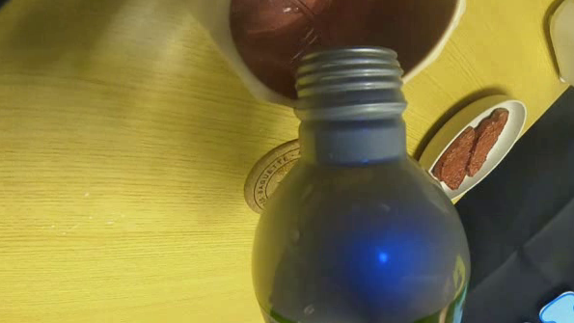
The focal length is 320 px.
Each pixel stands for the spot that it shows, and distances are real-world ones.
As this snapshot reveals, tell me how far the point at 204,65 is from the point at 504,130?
16.48 inches

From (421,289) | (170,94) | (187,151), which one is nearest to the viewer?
(421,289)

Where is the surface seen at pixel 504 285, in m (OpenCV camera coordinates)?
(0.456, 0.290, 0.504)

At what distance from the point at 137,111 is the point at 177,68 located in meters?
0.042

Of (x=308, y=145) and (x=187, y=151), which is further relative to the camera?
(x=187, y=151)

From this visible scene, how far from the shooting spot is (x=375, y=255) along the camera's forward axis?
0.063m

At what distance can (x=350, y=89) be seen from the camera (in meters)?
0.075

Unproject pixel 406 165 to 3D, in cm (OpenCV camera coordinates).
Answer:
(3.1, 0.0, 7.8)

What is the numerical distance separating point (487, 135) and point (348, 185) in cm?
41.3

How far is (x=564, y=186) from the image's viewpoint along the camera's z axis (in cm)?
45.7

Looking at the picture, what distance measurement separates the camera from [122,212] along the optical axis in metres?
0.251

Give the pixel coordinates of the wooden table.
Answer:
(78,194)

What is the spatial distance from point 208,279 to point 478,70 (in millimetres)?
440

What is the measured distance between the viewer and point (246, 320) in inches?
20.05

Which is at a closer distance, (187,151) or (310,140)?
(310,140)

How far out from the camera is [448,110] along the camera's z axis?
13.76 inches

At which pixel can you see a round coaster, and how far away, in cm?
(271, 174), 29.2 cm

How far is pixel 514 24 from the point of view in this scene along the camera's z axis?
0.887ft

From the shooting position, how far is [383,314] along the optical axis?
6.1 centimetres
